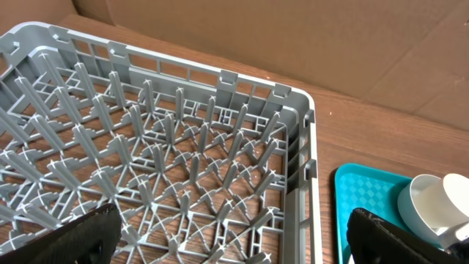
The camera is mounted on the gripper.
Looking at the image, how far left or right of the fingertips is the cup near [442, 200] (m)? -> Best guess: 0.324 metres to the right.
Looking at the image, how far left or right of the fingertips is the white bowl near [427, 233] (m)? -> Best guess: 0.309 metres to the right.
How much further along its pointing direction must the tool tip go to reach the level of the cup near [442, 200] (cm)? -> Around 21.4 centimetres forward.
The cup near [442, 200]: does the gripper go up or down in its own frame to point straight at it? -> Go down.
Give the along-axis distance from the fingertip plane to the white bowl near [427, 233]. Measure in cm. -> 19.8 centimetres more.
